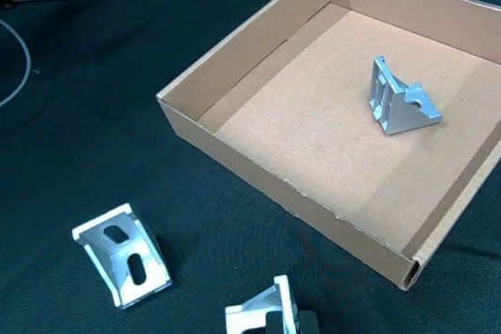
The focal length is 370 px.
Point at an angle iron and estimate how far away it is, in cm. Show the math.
Position in the image: (126, 255)
Edge pixels: (99, 217), (148, 295)
Size in pixels = √((148 − 99)² + (295 − 217)²) = 92 px
Physical size ≈ 5.4 cm
Distance = focal length × physical size / size in pixels = 370 × 5.4 / 92 = 21.7 cm
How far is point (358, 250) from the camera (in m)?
0.206
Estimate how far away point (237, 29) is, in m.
0.283
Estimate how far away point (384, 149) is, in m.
0.254
